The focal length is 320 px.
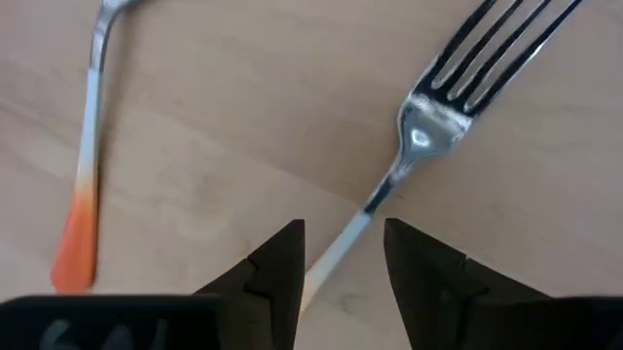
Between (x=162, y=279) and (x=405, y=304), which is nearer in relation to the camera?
(x=405, y=304)

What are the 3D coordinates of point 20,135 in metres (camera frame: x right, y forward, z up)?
(-0.137, 0.147, 0.019)

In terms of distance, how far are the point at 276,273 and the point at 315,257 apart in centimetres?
6.9

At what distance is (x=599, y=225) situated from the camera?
114 millimetres

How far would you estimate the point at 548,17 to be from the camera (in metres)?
0.105

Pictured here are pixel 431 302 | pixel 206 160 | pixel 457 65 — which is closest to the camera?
pixel 431 302

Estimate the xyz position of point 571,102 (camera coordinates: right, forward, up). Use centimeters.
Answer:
(9.0, 10.8, 2.6)

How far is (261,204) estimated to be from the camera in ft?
0.439

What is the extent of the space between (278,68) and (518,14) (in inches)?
3.37

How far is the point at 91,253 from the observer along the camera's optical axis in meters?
0.150

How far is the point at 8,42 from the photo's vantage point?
5.47 inches

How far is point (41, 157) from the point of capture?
147 millimetres

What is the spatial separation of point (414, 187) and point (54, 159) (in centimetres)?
16.3

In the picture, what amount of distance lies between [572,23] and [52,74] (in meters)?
0.205

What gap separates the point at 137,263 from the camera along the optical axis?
149 mm

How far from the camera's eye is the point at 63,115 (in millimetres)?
141

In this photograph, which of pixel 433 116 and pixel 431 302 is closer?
pixel 431 302

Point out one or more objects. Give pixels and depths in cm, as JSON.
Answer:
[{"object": "orange-handled fork", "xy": [427, 122], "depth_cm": 11.5}]
